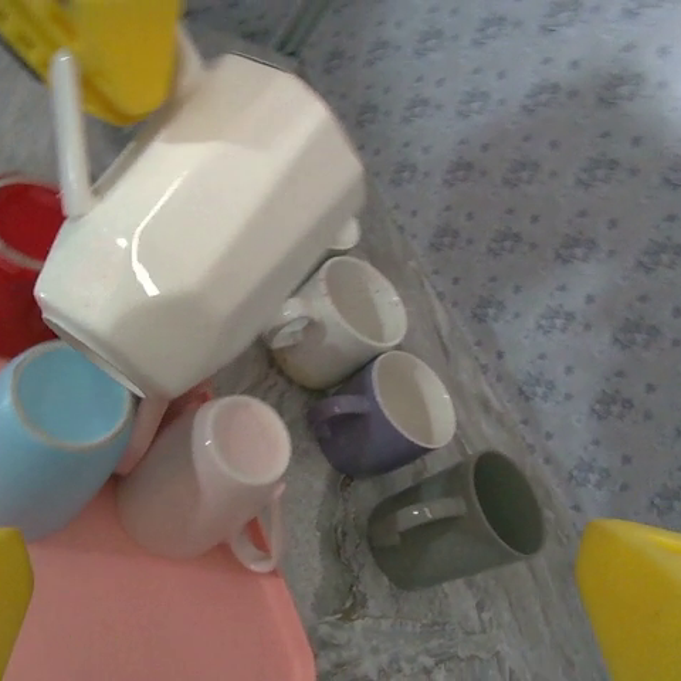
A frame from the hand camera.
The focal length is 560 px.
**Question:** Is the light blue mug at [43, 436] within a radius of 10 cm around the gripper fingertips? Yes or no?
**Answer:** no

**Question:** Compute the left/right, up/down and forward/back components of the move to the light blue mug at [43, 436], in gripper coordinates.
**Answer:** 11.1 cm left / 6.7 cm down / 12.9 cm forward

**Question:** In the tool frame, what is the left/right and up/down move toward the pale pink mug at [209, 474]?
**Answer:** 4.7 cm left / 11.3 cm down

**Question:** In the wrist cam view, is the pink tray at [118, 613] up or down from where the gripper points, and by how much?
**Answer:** 20.2 cm down

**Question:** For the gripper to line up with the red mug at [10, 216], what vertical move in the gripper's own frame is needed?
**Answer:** 0.3 cm up

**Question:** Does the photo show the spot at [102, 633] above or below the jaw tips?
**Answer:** below

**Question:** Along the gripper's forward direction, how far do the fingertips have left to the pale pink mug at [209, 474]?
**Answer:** 16.1 cm

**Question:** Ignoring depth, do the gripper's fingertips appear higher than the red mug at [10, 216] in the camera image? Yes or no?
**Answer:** no

